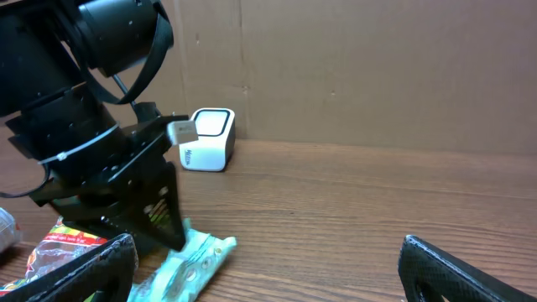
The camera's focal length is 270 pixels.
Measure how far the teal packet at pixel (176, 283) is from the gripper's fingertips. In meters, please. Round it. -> About 0.19 metres.
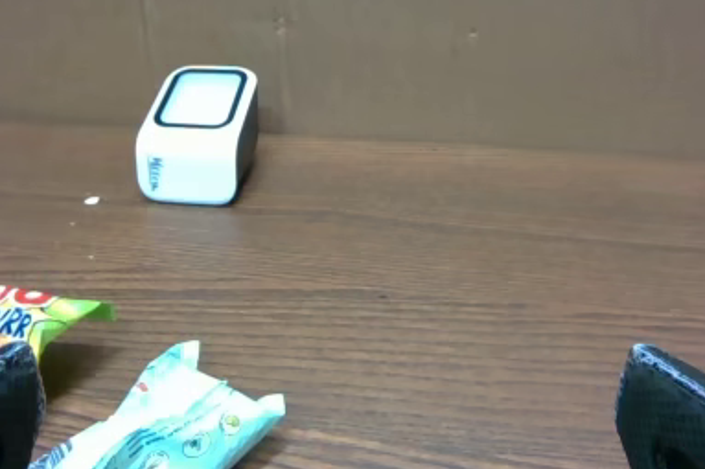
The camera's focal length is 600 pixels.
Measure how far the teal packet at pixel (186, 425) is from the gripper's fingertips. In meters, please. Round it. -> About 0.20 metres.
